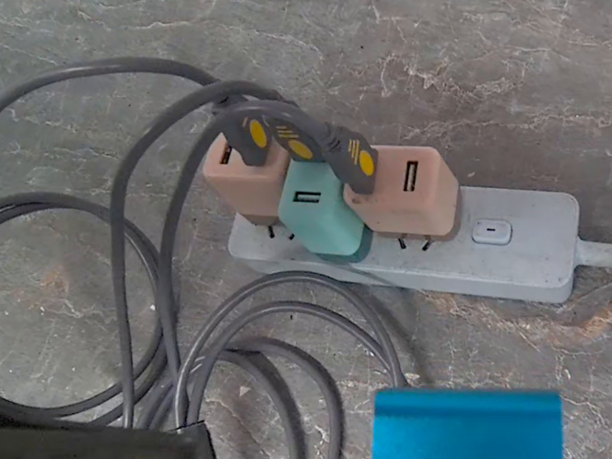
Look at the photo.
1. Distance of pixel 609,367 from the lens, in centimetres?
25.3 centimetres.
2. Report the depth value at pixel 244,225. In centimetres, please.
33.5 centimetres.
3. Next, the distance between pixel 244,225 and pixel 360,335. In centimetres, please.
8.6 centimetres.
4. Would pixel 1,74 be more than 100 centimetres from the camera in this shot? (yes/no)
No.
